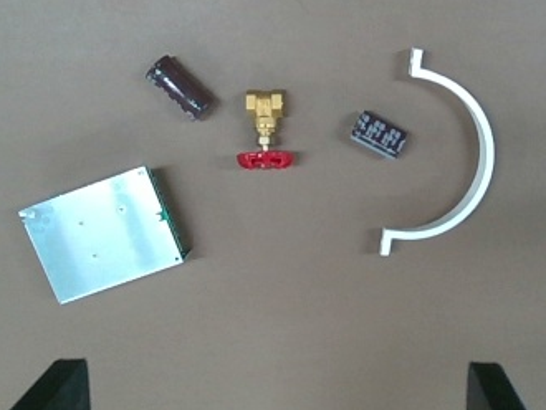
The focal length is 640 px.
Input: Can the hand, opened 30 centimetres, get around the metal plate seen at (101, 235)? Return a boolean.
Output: True
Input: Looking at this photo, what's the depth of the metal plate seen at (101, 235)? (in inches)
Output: 23.6
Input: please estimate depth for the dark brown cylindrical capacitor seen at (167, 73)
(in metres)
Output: 0.591
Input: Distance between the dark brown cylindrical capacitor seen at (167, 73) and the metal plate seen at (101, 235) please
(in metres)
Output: 0.164
